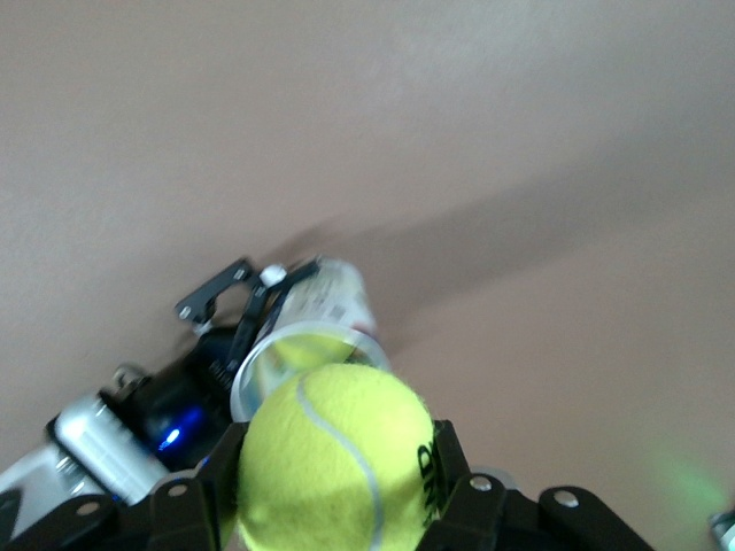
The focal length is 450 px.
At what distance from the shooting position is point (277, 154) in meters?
0.378

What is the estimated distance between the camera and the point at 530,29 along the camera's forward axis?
1.205 feet

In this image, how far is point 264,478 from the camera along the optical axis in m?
0.118

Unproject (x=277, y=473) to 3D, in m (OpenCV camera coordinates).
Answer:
(-0.024, 0.052, 0.116)

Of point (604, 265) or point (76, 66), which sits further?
point (604, 265)

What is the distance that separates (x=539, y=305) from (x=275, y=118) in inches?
11.89

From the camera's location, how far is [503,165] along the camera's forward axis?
397 millimetres

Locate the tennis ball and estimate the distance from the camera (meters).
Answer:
(334, 458), 0.115 meters

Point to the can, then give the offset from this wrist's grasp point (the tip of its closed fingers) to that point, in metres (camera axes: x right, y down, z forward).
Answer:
[300,349], offset (-0.026, -0.022, 0.071)

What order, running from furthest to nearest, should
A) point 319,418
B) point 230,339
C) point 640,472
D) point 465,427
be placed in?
point 640,472, point 465,427, point 230,339, point 319,418

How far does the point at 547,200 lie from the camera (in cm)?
40.9

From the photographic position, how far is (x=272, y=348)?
0.776 ft

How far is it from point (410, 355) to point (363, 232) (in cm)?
13.2

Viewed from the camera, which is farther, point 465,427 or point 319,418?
point 465,427

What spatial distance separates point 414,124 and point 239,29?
0.159 meters

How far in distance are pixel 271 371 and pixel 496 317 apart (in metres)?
0.269

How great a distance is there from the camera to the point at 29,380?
412 millimetres

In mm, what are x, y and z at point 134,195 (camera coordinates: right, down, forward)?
(-200, -70, 376)

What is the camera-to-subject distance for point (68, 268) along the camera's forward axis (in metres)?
0.387
